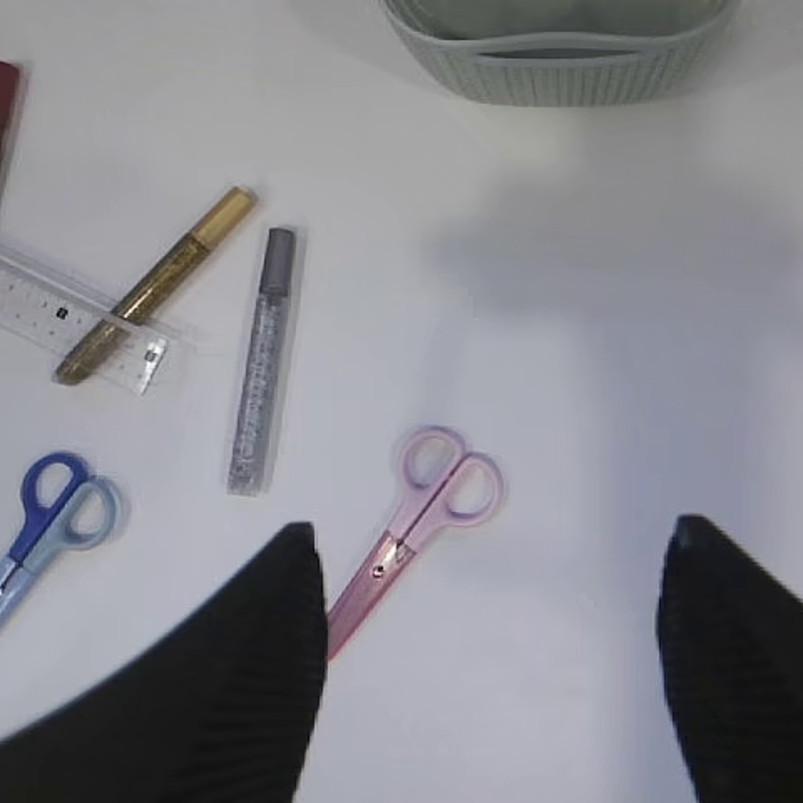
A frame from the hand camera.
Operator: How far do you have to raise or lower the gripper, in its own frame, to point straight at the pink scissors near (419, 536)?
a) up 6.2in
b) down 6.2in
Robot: b
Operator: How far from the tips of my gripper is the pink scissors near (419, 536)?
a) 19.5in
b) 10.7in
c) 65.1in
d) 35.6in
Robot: b
